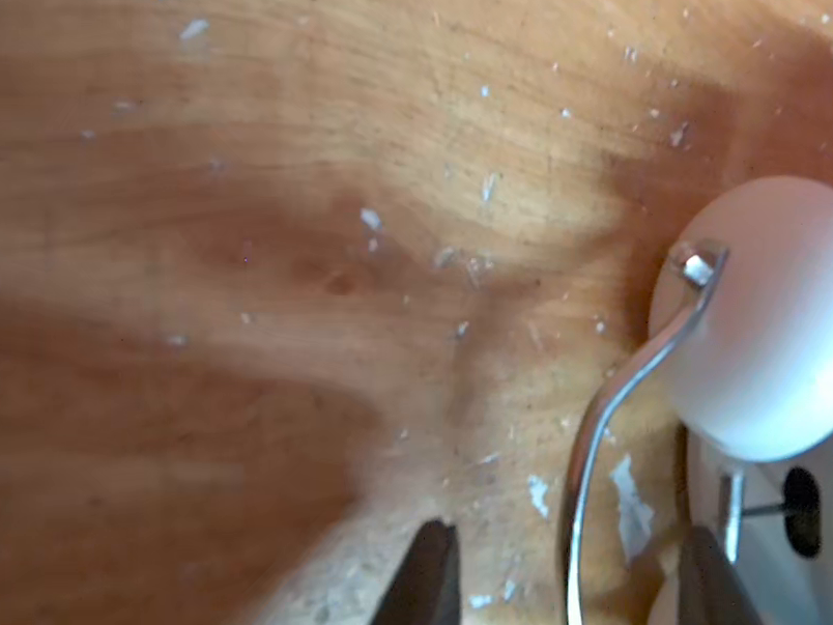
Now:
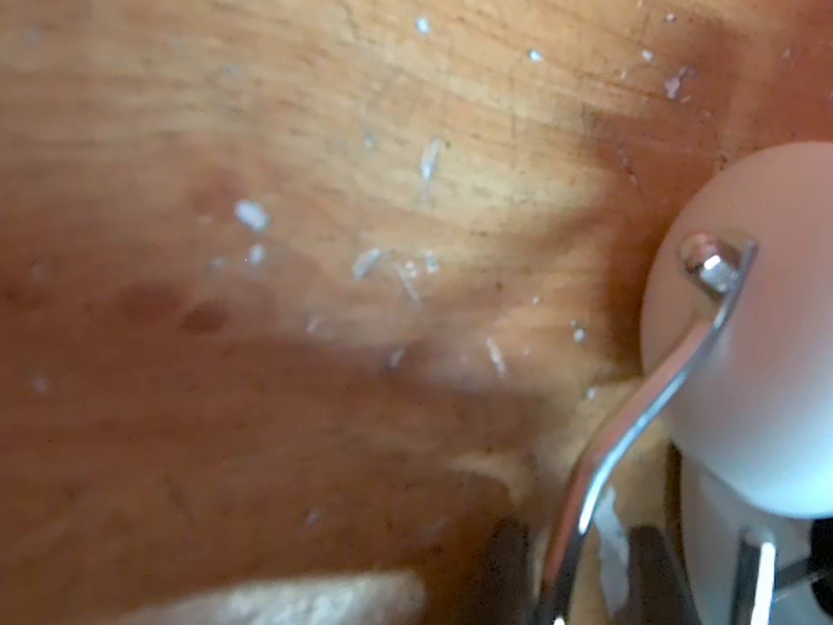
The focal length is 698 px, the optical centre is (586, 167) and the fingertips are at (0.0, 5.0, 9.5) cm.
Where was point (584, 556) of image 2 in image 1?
[603, 507]
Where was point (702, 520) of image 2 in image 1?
[700, 478]
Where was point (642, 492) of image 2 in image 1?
[657, 461]
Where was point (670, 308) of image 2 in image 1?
[668, 303]
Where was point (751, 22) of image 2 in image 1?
[745, 86]
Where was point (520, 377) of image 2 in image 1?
[553, 354]
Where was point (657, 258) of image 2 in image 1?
[662, 269]
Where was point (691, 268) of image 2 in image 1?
[677, 268]
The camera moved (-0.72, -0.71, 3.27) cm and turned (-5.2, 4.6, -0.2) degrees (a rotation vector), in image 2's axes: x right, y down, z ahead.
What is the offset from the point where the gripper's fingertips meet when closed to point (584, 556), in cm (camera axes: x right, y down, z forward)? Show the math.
Match in image 1: (603, 507)
Lens distortion: small
Corrected for the turn = (603, 507) rotated by (5.2, -4.6, 0.2) degrees = (546, 432)
Disparity in y = 432 − 556 = -124 px
Pixels from centre = 432 − 167 = 265 px
Depth = (focal length × move down − pixels from centre × move ahead) ÷ disparity = (698 × (-0.71) − 265 × 3.27) ÷ (-124) = (-495.58 − 866.55) ÷ (-124) = -1362.13 ÷ (-124) = 11.0 cm
Right of the camera ≈ 0.0 cm
Down from the camera ≈ 5.7 cm
From the fingertips = (right, down, depth) − fingertips = (0.0, 5.7, 11.0) − (0.0, 5.0, 9.5) = (0.0, 0.7, 1.5) cm
Between the fingers? maybe
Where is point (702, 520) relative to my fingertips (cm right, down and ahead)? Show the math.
Match in image 1: (700, 478)
Lens distortion: small
Corrected for the turn = (700, 478) rotated by (5.2, -4.6, 0.2) degrees = (639, 403)
Disparity in y = 403 − 520 = -117 px
Pixels from centre = 403 − 167 = 236 px
Depth = (focal length × move down − pixels from centre × move ahead) ÷ disparity = (698 × (-0.71) − 236 × 3.27) ÷ (-117) = (-495.58 − 771.72) ÷ (-117) = -1267.3 ÷ (-117) = 10.8 cm
Right of the camera ≈ 1.8 cm
Down from the camera ≈ 5.2 cm
From the fingertips = (right, down, depth) − fingertips = (1.8, 5.2, 10.8) − (0.0, 5.0, 9.5) = (1.8, 0.2, 1.3) cm
Between the fingers? maybe
